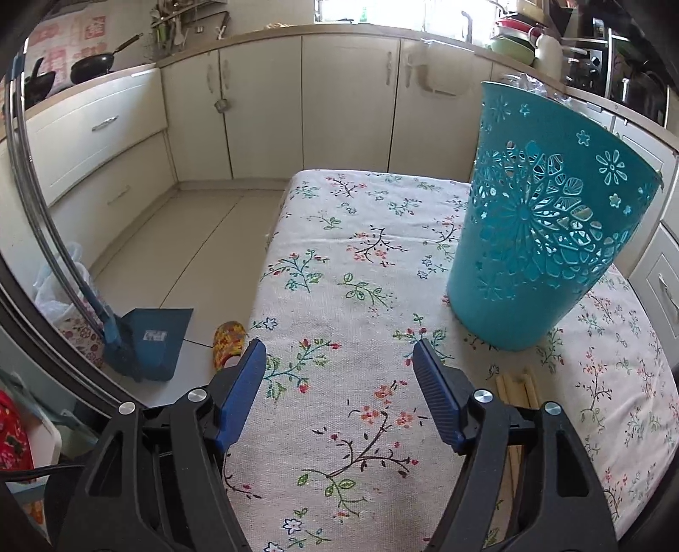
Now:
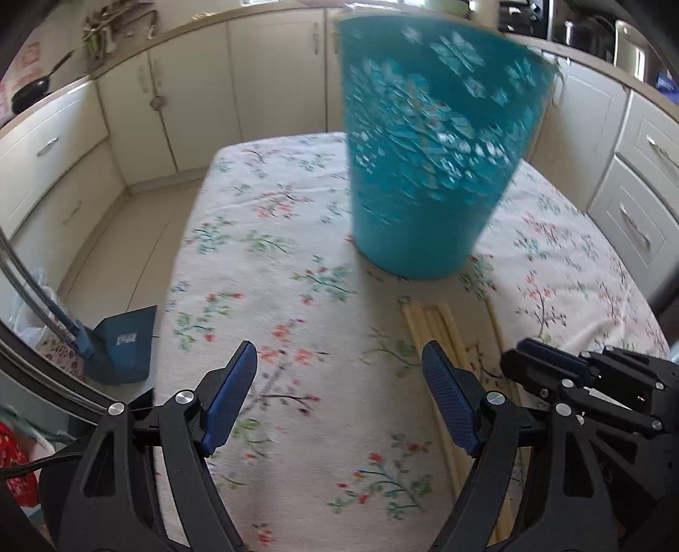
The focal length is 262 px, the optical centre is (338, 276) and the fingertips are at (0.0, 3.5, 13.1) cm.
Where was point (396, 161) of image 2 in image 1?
[531, 248]
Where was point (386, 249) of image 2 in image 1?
[487, 320]
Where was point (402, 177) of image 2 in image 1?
[531, 262]
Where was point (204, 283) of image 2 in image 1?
[296, 324]
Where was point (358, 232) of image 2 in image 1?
[459, 296]
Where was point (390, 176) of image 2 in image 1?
[520, 259]
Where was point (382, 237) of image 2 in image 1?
[487, 308]
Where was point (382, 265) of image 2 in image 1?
[475, 331]
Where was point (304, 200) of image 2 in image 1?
[398, 248]
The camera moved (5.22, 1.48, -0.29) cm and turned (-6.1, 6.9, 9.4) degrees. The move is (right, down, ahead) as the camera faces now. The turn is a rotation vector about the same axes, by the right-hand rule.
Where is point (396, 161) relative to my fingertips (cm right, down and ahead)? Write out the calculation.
Match in image 1: (531, 248)
Lens distortion: too large to triangulate
Estimated depth ≈ 11.8 cm
Right of the camera ≈ 2.8 cm
Down from the camera ≈ -5.6 cm
From the fingertips = (right, down, depth) − fingertips = (2.8, -5.6, 11.8) − (0.0, 3.5, 13.1) = (2.8, -9.1, -1.3) cm
Would the fingertips close on that exact spot? no
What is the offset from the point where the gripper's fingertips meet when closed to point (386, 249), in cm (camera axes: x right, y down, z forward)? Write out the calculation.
Match in image 1: (487, 320)
Lens distortion: too large to triangulate
Estimated depth ≈ 17.0 cm
Right of the camera = (x − centre x) × depth / focal length = (386 − 338) × 17.0 / 262 = 3.1 cm
Down from the camera = (y − centre y) × depth / focal length = (249 − 276) × 17.0 / 262 = -1.8 cm
From the fingertips = (right, down, depth) − fingertips = (3.1, -1.8, 17.0) − (0.0, 3.5, 13.1) = (3.1, -5.3, 3.9) cm
Would the fingertips close on that exact spot? no
